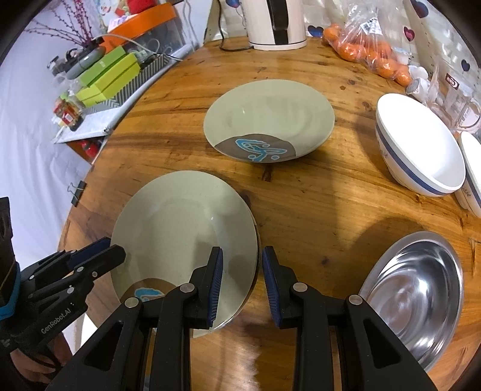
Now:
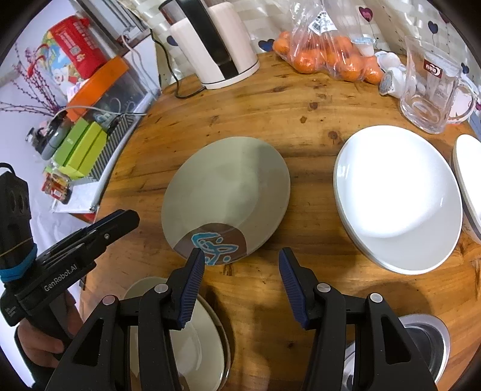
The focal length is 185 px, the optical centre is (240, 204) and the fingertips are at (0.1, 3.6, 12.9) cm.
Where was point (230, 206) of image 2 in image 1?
[278, 125]
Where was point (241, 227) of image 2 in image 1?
[289, 139]
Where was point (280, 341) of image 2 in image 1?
[314, 256]
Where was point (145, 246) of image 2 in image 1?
[171, 153]
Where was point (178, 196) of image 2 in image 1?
[223, 110]
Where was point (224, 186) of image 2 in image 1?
[274, 110]
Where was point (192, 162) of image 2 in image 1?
[242, 89]
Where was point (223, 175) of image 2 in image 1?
[273, 103]
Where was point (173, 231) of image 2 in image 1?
[216, 133]
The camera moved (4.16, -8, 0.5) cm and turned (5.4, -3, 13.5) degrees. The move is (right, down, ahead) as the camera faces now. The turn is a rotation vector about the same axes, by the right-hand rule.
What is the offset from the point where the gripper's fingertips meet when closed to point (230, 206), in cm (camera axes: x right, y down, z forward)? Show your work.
In image 1: (278, 125)
Lens distortion: too large to triangulate
Depth by eye ≈ 18.9 cm
Right of the camera = (x − centre x) × depth / focal length = (230 − 240) × 18.9 / 185 = -1.0 cm
Down from the camera = (y − centre y) × depth / focal length = (206 − 204) × 18.9 / 185 = 0.2 cm
From the fingertips = (right, down, depth) − fingertips = (-1.0, 0.2, 18.9) − (0.1, 3.6, 12.9) = (-1.1, -3.4, 6.0) cm
Between the fingers? no
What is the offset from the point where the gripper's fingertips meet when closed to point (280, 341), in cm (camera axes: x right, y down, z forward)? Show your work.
In image 1: (314, 256)
Lens distortion: too large to triangulate
Depth by eye ≈ 12.4 cm
Right of the camera ≈ 3.5 cm
Down from the camera ≈ 11.8 cm
From the fingertips = (right, down, depth) − fingertips = (3.5, 11.8, 12.4) − (0.1, 3.6, 12.9) = (3.4, 8.2, -0.5) cm
Between the fingers? no
